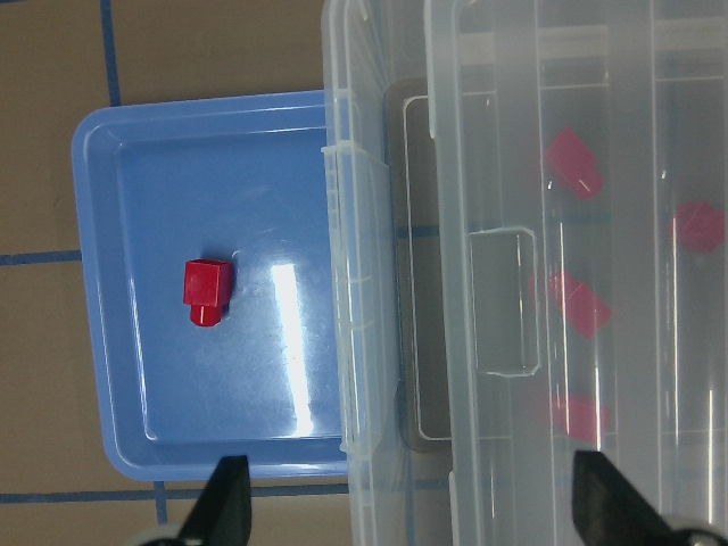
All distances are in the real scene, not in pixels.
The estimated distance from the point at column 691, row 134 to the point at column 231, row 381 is 45.9 cm.
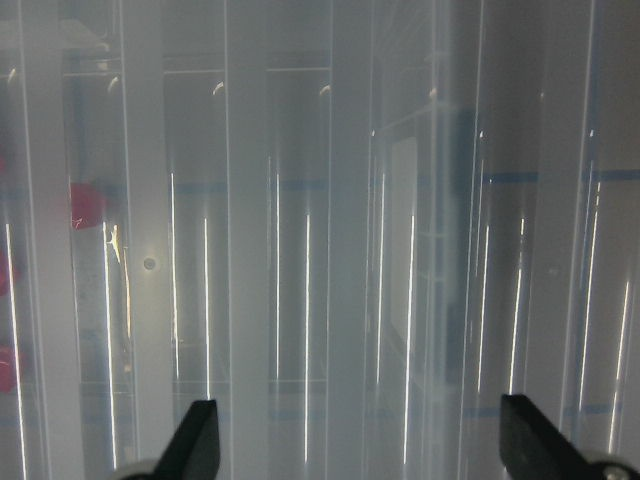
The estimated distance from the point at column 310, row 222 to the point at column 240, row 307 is 11.1 cm.
